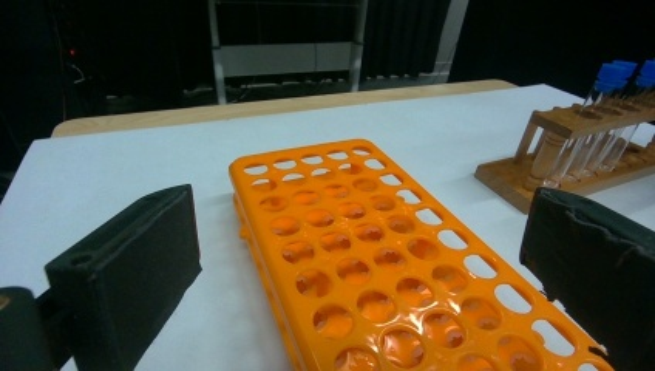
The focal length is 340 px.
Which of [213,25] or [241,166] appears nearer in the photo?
[241,166]

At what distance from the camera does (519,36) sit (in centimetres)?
123.4

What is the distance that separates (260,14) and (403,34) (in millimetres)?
1092

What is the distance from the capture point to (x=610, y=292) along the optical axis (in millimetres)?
64

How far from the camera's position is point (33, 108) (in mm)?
1117

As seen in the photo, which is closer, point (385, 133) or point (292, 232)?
point (292, 232)

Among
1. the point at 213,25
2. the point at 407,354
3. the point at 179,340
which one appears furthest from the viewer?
the point at 213,25

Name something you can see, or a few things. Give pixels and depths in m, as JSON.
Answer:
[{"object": "wooden rack", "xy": [563, 121], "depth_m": 0.270}]

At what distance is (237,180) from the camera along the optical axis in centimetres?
23.6

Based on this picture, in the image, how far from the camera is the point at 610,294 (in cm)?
6.4

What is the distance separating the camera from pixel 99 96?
1.693 metres

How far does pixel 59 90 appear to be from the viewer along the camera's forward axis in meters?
1.158

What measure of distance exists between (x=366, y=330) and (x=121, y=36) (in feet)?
6.122

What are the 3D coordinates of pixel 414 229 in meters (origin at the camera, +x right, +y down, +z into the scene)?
(0.053, 0.027, 0.205)

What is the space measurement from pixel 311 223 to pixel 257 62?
1686 millimetres

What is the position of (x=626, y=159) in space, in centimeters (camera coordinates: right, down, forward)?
(33.9, -3.0, 37.7)

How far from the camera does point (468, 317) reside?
15.9 centimetres

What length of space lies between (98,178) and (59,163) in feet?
0.170
